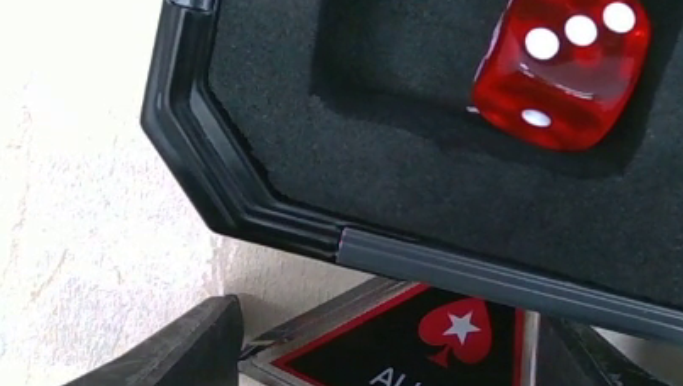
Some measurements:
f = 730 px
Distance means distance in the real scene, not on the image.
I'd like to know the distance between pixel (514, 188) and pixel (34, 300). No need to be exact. About 11 cm
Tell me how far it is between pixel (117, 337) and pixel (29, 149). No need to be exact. About 4 cm
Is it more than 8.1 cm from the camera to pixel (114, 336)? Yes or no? Yes
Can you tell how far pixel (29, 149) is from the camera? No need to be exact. About 15 cm
